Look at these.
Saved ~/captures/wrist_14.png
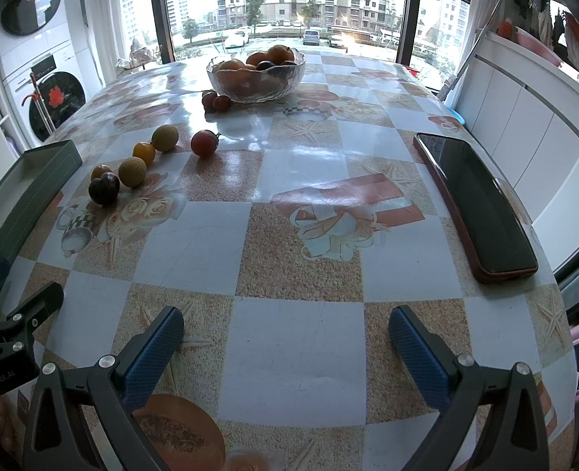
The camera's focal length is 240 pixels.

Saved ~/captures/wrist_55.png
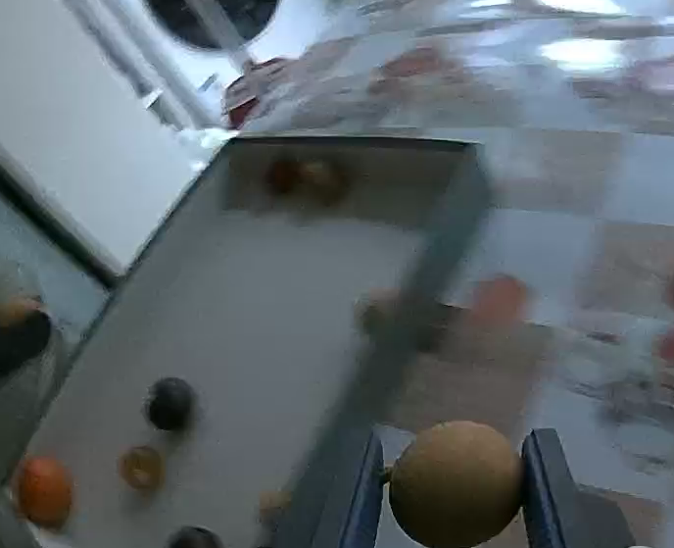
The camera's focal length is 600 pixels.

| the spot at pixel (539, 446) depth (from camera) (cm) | 10.4 |
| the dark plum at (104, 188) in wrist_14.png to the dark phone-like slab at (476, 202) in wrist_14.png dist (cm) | 29.3 |
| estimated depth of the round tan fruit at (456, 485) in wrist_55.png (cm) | 10.6 |
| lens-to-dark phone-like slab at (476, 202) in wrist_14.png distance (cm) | 14.9 |
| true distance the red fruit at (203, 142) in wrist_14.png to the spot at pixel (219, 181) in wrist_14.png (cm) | 4.2 |
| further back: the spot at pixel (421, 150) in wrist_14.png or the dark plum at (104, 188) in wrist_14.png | spot at pixel (421, 150) in wrist_14.png |
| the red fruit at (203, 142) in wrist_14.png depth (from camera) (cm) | 18.0 |
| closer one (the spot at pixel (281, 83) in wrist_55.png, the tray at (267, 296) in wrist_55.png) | tray at (267, 296) in wrist_55.png |
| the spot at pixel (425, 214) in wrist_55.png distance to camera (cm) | 32.6 |
